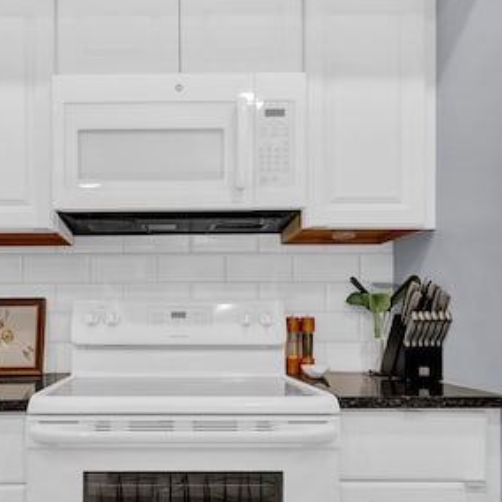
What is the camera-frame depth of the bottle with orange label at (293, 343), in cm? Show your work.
Opposite edges: (293, 315), (293, 376)
True size across the view ~ 21.4 cm
Apparent size = 376 - 315 = 61 px
Focal length ~ 660 px
Distance from the camera = focal length * true size / apparent size = 660 * 21.4 / 61 = 231.5 cm
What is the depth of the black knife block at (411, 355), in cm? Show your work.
Opposite edges: (424, 312), (414, 390)
True size across the view ~ 24.5 cm
Apparent size = sqrt((424 - 414)**2 + (390 - 312)**2) = 79 px
Distance from the camera = focal length * true size / apparent size = 660 * 24.5 / 79 = 204.7 cm
